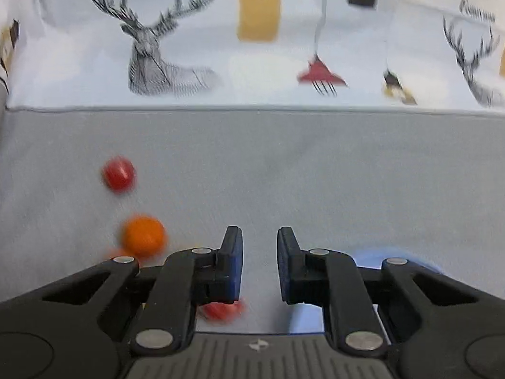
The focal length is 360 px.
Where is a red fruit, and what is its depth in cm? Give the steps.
Location: (118, 173)
Opposite edges: (111, 159), (127, 190)
Size in the image = √((127 − 111)² + (190 − 159)²) = 35 px
Real size ≈ 3.4 cm
Depth = focal length × real size / size in the image = 360 × 3.4 / 35 = 35.0 cm
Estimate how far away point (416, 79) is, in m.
0.61
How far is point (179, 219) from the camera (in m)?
0.33
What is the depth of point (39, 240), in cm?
27.3
